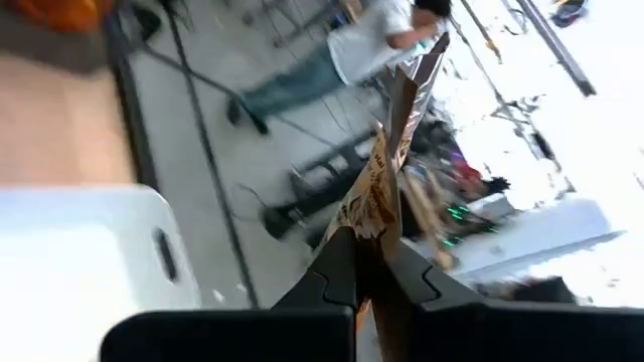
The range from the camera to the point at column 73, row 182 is 0.3 m.
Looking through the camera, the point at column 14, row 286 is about 0.3 m away.
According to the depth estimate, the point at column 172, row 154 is 1.7 m from the camera.
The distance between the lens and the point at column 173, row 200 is 1.5 m.
